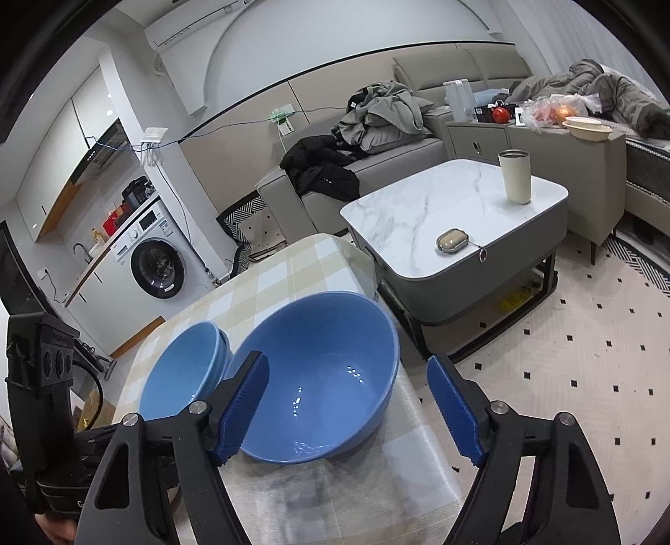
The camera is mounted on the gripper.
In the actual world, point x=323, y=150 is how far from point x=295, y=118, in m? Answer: 0.755 m
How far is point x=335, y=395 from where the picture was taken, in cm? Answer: 26.6 cm
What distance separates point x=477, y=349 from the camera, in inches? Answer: 29.3 in
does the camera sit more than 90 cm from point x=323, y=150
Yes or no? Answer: yes
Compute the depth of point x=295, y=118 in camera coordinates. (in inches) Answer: 74.8 in
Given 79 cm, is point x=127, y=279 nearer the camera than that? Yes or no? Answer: no
